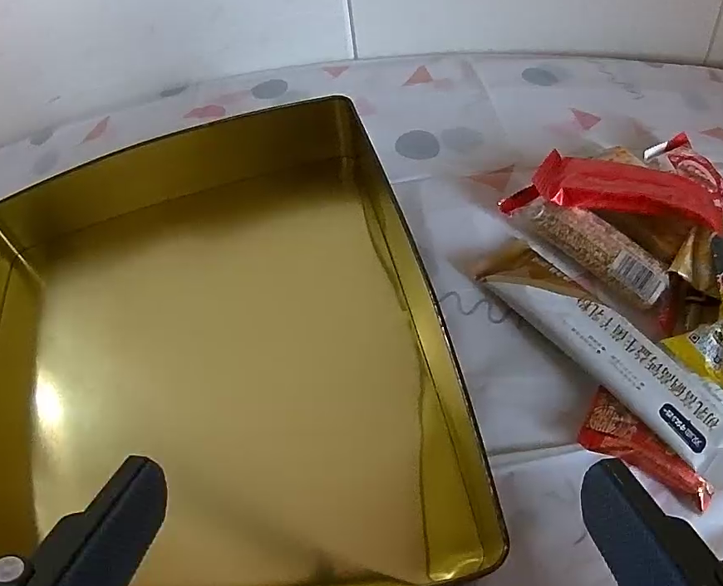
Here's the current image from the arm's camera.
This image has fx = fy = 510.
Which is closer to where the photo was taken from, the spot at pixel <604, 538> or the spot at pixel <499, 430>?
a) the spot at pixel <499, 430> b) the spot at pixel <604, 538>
b
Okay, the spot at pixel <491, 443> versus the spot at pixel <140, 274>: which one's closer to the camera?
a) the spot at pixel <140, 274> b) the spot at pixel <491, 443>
b
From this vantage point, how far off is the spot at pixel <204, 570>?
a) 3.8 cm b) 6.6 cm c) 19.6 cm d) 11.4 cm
c
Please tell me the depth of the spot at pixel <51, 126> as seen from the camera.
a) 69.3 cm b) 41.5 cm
b
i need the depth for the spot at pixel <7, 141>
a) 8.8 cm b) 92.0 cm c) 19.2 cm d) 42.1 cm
d
